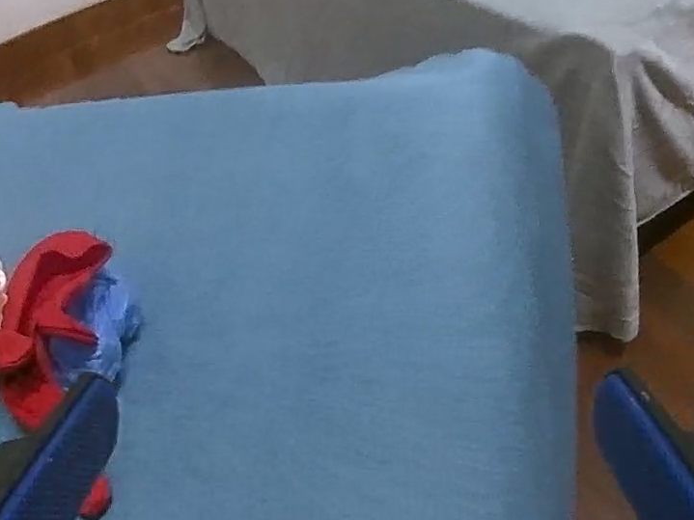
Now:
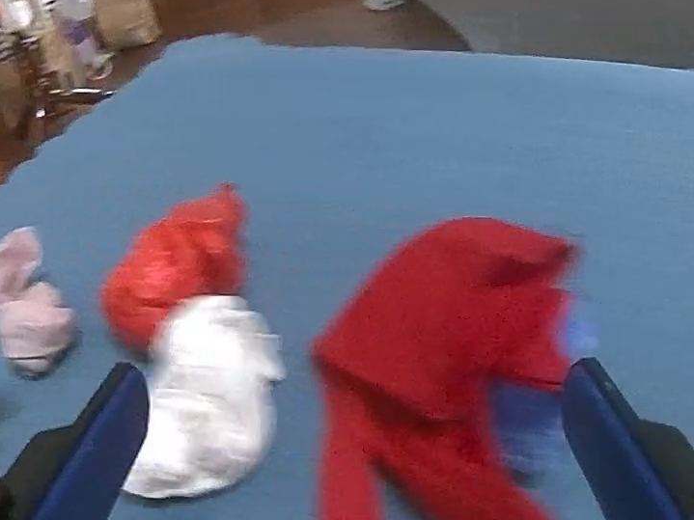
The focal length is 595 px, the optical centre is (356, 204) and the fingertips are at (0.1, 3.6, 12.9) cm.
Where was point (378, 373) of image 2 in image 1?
[1, 349]
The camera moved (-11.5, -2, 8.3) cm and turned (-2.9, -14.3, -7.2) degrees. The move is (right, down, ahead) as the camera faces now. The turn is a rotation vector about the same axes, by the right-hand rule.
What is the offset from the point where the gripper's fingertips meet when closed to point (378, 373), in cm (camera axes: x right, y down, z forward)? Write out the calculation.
In image 1: (1, 349)
Lens distortion: too large to triangulate
Estimated depth ≈ 18.4 cm
Right of the camera ≈ 0.7 cm
Down from the camera ≈ 5.4 cm
Offset = (right, down, depth) - fingertips = (0.7, 5.4, 18.4) - (0.1, 3.6, 12.9) = (0.6, 1.8, 5.5) cm
Would closing now pinch that exact spot? no
